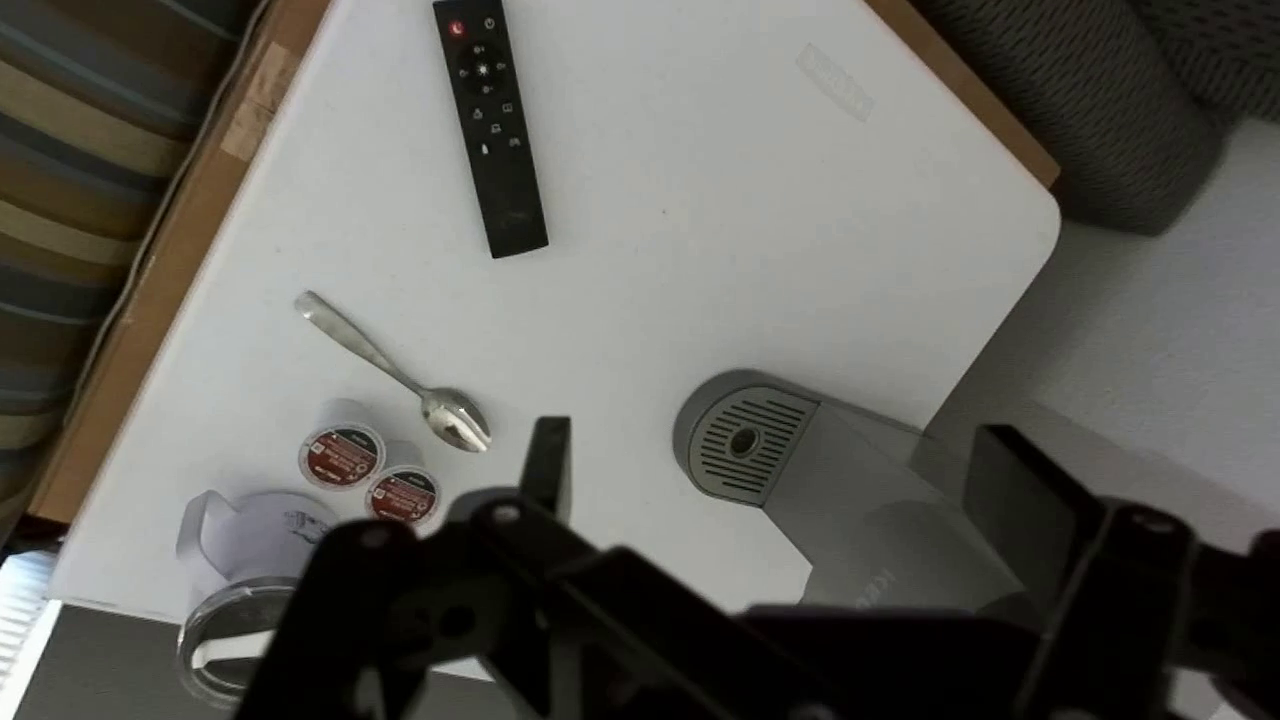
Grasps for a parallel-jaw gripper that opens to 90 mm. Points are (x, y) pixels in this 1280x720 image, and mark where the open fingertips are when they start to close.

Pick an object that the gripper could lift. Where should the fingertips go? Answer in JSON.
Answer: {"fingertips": [[352, 492], [401, 428]]}

